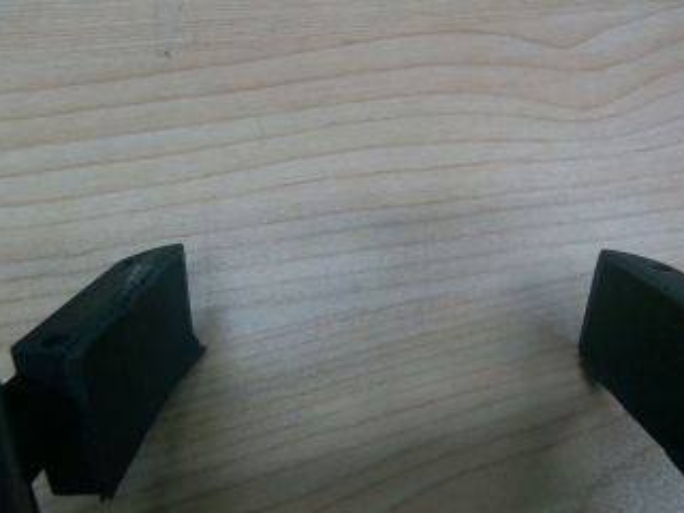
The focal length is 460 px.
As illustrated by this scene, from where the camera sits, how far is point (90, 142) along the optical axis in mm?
120

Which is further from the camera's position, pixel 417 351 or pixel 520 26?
pixel 520 26

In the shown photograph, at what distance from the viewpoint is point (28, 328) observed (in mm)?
98

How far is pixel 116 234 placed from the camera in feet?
0.356

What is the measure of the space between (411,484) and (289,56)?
11.5 cm

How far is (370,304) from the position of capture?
102 millimetres

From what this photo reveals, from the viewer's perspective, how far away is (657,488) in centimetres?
8.6

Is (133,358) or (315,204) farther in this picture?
(315,204)

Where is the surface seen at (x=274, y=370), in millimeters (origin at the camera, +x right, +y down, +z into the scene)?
(-14, 23, 95)

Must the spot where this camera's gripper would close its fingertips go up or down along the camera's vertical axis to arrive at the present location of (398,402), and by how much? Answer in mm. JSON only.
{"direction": "down", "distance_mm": 23}

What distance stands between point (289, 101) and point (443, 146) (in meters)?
0.044

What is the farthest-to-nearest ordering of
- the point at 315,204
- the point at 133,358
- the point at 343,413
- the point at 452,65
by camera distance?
the point at 452,65 > the point at 315,204 > the point at 343,413 > the point at 133,358

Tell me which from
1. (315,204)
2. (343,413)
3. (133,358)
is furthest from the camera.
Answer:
(315,204)

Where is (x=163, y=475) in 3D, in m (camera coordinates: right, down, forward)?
(-0.034, 0.041, 0.086)

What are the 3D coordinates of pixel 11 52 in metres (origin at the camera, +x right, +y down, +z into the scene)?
(-0.097, -0.060, 0.134)

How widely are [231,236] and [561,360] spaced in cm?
7.7

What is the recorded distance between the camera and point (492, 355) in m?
0.097

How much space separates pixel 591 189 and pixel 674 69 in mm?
55

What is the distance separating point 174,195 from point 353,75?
0.060m

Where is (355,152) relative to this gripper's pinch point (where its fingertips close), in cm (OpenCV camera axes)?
(-0.7, -3.3, 0.7)

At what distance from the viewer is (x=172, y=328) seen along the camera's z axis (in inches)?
3.11

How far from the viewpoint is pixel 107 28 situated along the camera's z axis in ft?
0.456

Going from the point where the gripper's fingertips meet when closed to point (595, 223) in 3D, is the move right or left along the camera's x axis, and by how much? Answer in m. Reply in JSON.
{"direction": "right", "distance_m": 0.050}

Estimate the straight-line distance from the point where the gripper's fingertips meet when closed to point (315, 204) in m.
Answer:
0.026

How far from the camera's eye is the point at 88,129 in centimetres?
12.2

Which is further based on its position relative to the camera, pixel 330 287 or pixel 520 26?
pixel 520 26

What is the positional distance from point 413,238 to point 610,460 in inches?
2.34
